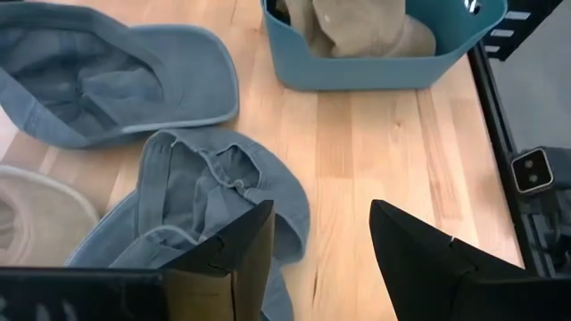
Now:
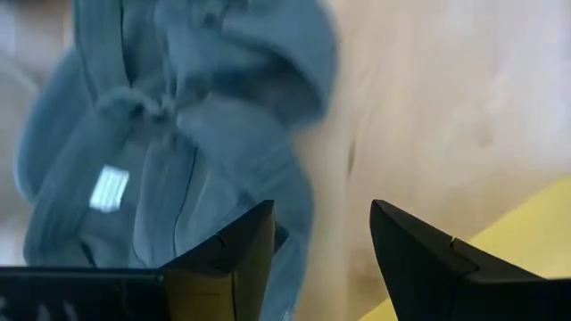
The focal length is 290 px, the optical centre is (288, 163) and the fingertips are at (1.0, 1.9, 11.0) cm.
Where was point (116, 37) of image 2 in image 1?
[163, 186]
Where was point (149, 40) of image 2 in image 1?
[183, 191]
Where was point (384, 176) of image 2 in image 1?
[335, 302]
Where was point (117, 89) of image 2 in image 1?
[152, 223]
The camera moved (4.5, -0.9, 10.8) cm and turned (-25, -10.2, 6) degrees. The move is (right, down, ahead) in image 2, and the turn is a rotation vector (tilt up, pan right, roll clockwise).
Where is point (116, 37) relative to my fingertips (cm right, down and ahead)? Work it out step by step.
Same point in image 1: (163, 186)
Lens distortion: small
With the camera's turn undone = (163, 186) rotated by (25, 10.2, -6) degrees = (212, 68)
Parallax in x = 212 - 116 = 96 px
Pixels from centre = 212 - 288 = -76 px
Depth = (focal length * move right - pixels from centre * move ahead) / parallax = (290 * 4.5 - (-76) * 10.8) / 96 = (1305 - (-820.8)) / 96 = 2125.8 / 96 = 22.1 cm
Right of the camera ≈ -13.3 cm
Down from the camera ≈ -9.8 cm
Offset = (right, down, depth) - fingertips = (-13.3, -9.8, 22.1) - (1.0, 1.9, 11.0) = (-14.3, -11.7, 11.1) cm
If I closed now, would that point be between the fingertips? no
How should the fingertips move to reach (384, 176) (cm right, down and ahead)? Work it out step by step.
Same point in image 1: (335, 302)
Lens distortion: small, but the point shifts too little to triangulate reliably
Estimated depth ≈ 20.8 cm
Right of the camera = (x - centre x) * depth / focal length = (384 - 288) * 20.8 / 290 = 6.9 cm
Down from the camera = (y - centre y) * depth / focal length = (176 - 163) * 20.8 / 290 = 0.9 cm
Offset = (right, down, depth) - fingertips = (6.9, 0.9, 20.8) - (1.0, 1.9, 11.0) = (5.9, -1.0, 9.8) cm
If I closed now, would that point be between the fingertips? no
